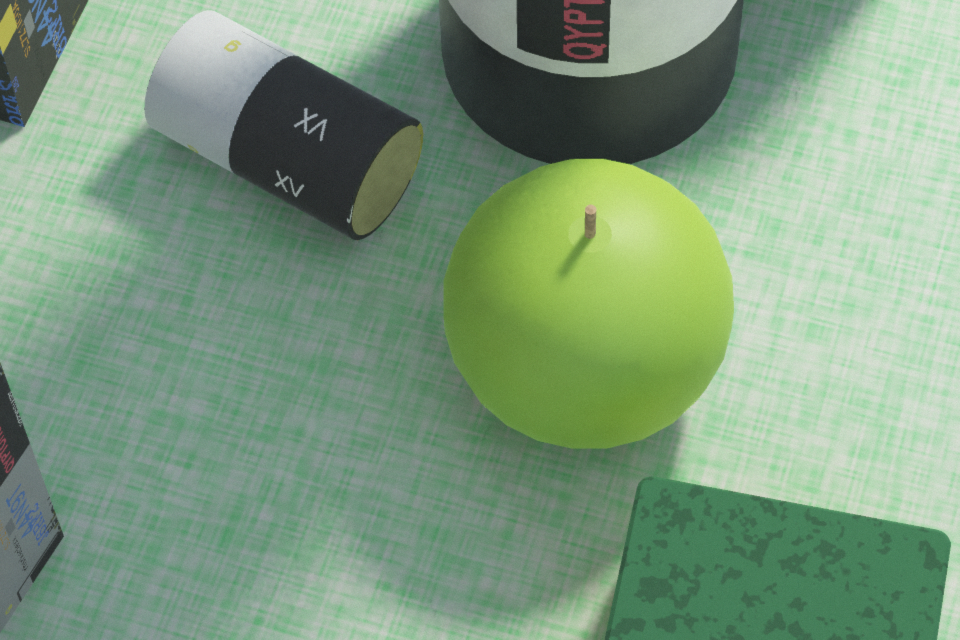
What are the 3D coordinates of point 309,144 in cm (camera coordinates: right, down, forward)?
(-4.1, -4.2, 63.8)

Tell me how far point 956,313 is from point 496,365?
0.124m

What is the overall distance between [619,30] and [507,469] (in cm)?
10.6

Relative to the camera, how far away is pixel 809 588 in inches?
22.53

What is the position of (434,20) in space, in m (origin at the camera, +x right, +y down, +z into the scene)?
(-0.012, -0.077, 0.693)

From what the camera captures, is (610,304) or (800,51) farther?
(800,51)

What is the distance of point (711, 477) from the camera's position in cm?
62.6

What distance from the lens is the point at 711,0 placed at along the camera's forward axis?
0.627 m

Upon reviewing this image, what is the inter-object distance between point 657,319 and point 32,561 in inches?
6.02

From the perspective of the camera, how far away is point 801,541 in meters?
0.578

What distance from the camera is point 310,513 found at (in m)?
0.624

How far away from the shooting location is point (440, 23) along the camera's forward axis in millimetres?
674

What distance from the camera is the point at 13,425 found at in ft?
1.863

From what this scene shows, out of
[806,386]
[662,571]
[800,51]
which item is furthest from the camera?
[800,51]

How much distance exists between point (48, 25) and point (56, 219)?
50 mm

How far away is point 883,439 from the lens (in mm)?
630

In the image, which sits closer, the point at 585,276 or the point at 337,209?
the point at 585,276
